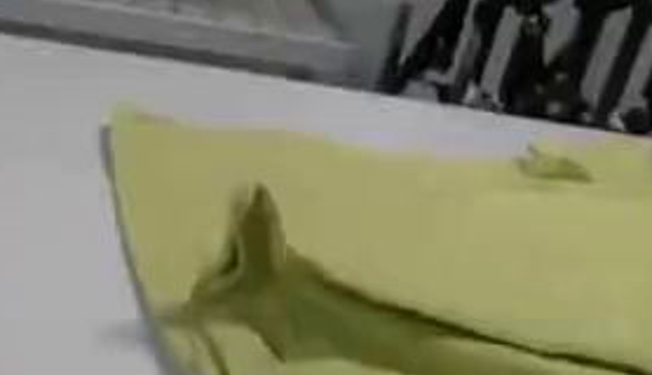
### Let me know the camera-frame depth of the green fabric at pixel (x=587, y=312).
I'd estimate 344 mm.

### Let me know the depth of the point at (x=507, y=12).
I'd estimate 1199 mm.

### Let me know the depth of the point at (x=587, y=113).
I'd estimate 1345 mm.

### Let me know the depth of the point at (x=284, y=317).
I'd estimate 276 mm.

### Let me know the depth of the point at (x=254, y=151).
I'd estimate 429 mm.

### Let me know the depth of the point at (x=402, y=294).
I'd estimate 317 mm.

